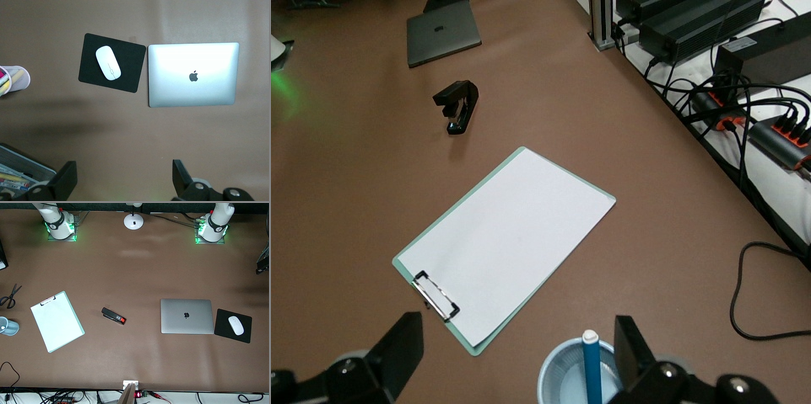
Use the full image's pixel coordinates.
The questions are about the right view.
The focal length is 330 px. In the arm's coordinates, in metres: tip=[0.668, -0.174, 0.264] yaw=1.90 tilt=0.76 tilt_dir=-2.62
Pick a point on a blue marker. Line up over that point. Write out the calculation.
Blue marker: pixel (591, 367)
Where the gripper would land: (573, 384)
Offset right in the picture ≈ 0.024 m
Offset up in the picture ≈ 0.006 m
Picture right, in the arm's axes = (cos(yaw), sin(yaw)) = (cos(1.90), sin(1.90)) = (-0.323, 0.946)
Picture up, in the arm's axes = (-sin(yaw), cos(yaw)) = (-0.946, -0.323)
Move = offset right · picture right + offset up · picture up = 0.024 · (-0.323, 0.946) + 0.006 · (-0.946, -0.323) = (-0.013, 0.021) m
New position = tip + move = (0.668, -0.174) + (-0.013, 0.021) = (0.655, -0.153) m
Distance to move = √((-0.013)² + 0.021²) = 0.025 m
Lined up to begin with (within 0.02 m)? 0.025 ≥ 0.02, so no
